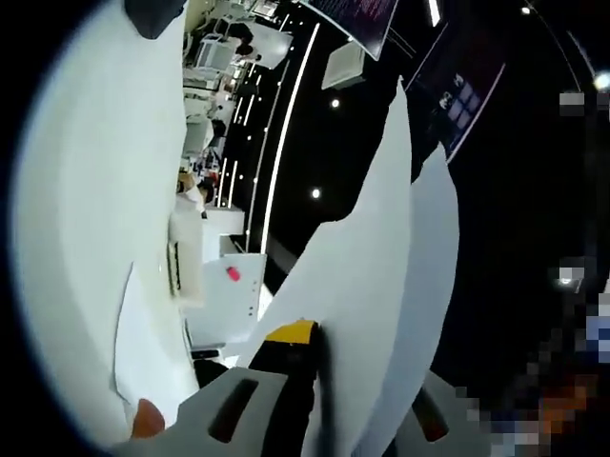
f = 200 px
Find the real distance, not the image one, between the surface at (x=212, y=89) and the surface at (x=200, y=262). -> 326.7 centimeters.
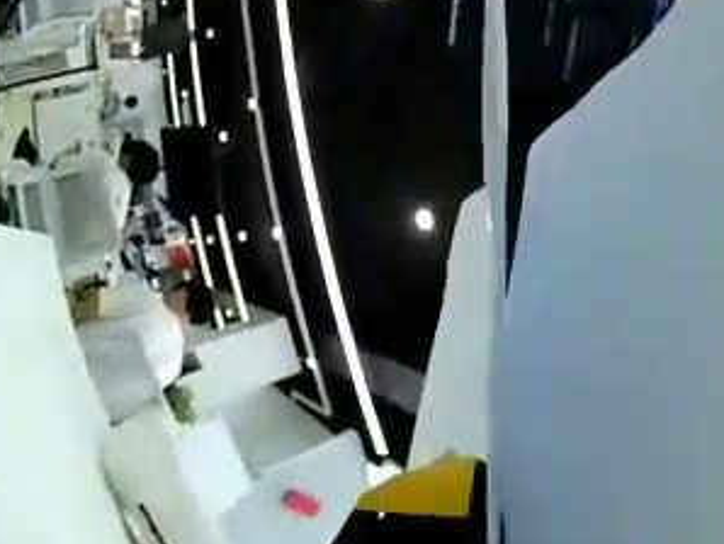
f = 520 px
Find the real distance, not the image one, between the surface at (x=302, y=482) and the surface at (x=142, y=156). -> 195.2 centimeters.
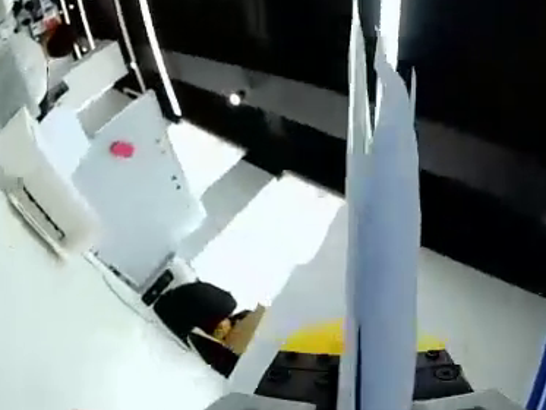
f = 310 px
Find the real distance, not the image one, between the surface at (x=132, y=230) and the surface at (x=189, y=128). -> 366.5 centimeters.
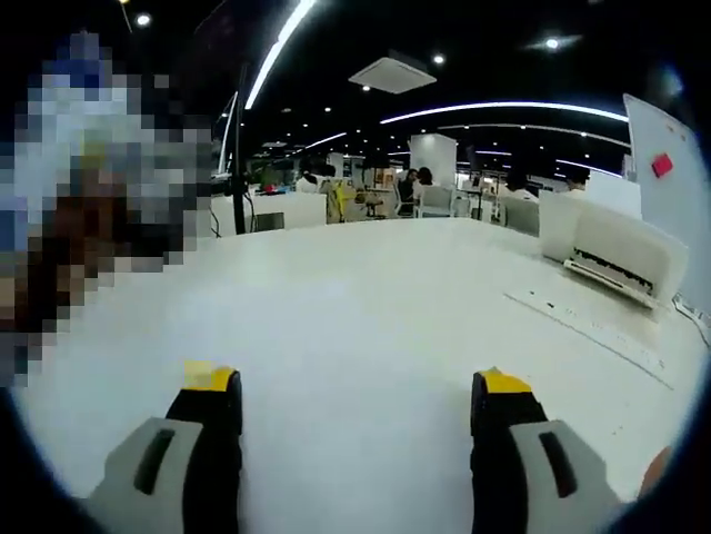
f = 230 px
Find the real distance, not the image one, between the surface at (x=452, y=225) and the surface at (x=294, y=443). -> 71.7 centimeters.
